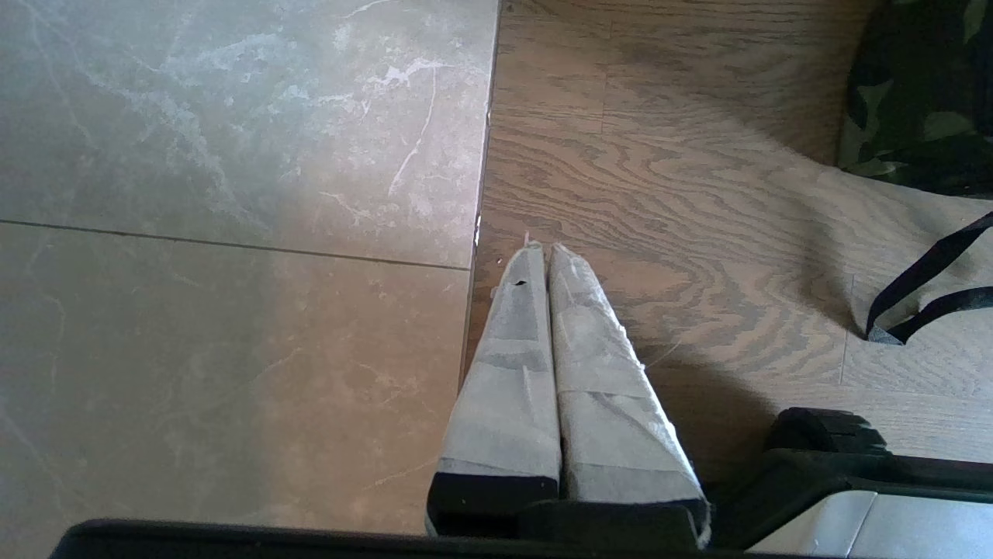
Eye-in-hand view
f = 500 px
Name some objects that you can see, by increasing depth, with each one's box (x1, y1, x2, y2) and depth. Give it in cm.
- camouflage bag: [838, 0, 993, 197], 47.2 cm
- black strap: [866, 212, 993, 345], 52.1 cm

